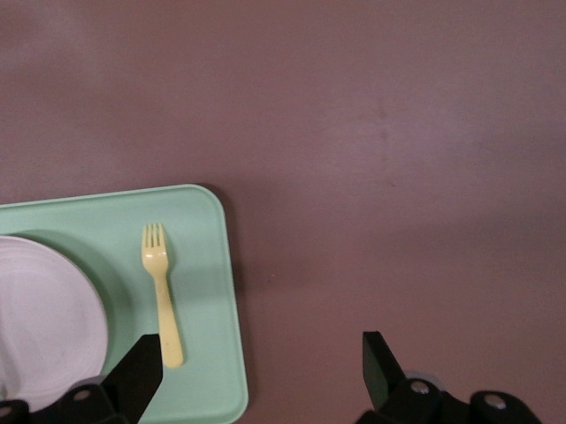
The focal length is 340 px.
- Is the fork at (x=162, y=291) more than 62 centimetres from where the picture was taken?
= No
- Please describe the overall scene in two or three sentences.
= A tray holding a round plate and a fork rests on a plain, reddish-brown surface, partly cut off by the left edge of the view. Two black gripper fingers extend into the view from the bottom. The rest of the surface is empty.
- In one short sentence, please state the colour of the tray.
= The tray is pale green.
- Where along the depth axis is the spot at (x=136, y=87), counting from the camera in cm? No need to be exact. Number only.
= 34
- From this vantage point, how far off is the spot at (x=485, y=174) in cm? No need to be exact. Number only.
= 35
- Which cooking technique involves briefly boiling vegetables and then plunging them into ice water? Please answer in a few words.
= Blanching.
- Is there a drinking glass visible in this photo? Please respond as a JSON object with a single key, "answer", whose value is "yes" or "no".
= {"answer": "no"}
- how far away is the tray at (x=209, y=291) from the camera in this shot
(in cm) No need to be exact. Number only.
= 36
